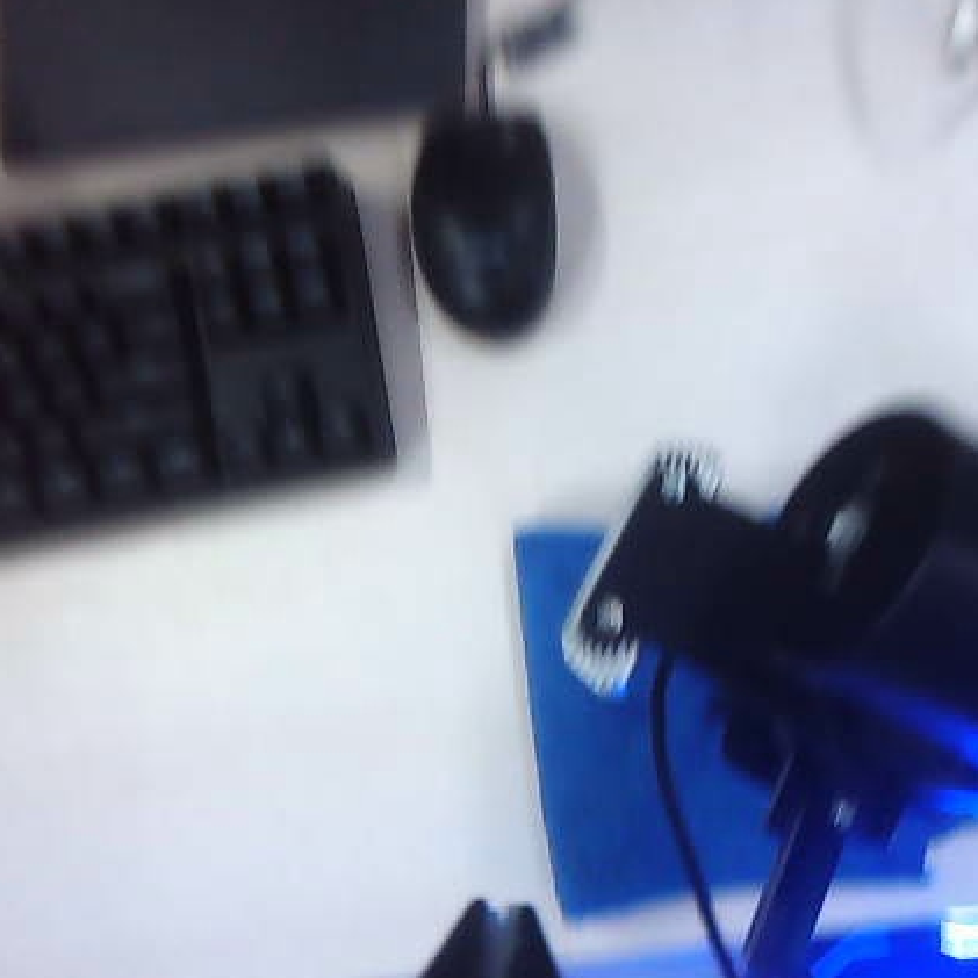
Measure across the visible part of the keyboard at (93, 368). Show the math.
Actual size ≈ 12.9 cm
Edge pixels: (62, 217), (123, 513)
Size in pixels = sqrt((123 - 62)^2 + (513 - 217)^2) = 302 px
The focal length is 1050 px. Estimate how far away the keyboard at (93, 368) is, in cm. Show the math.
Distance = focal length * actual size / size in pixels = 1050 * 12.9 / 302 = 44.9 cm
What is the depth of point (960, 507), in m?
0.198
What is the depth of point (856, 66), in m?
0.476
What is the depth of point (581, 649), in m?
0.296
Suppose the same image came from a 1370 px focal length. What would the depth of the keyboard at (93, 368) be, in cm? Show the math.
Distance = focal length * actual size / size in pixels = 1370 * 12.9 / 302 = 58.5 cm
